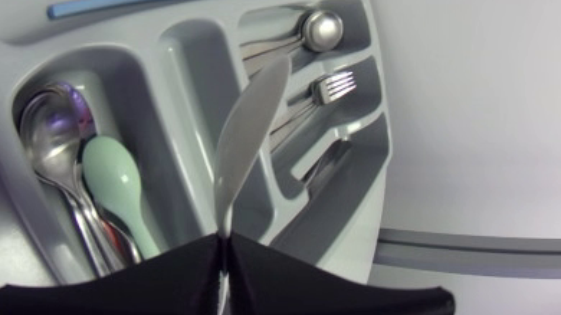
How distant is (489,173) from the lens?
2.093ft

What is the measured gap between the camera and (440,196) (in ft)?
2.409

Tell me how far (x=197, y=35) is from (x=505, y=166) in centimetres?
71.8

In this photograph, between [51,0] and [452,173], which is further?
[452,173]

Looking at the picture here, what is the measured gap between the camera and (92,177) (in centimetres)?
12.7

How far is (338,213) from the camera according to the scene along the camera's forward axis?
11.63 inches

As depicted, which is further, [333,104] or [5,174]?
[333,104]

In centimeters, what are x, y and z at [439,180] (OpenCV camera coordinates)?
(38.2, 5.4, 71.5)

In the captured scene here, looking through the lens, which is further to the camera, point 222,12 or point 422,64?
point 422,64

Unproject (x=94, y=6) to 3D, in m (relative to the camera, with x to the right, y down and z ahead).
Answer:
(-0.089, -0.076, 0.130)

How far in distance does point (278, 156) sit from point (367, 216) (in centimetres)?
29.0

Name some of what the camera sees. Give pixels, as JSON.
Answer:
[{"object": "silver knife-like utensil", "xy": [249, 121]}]

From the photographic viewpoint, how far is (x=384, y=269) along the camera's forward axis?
3.042 ft

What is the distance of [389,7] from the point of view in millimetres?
574

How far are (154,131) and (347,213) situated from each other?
0.208 metres

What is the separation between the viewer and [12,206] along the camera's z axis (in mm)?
104

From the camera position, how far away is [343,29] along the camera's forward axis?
335mm

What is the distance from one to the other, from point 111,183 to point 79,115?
34mm
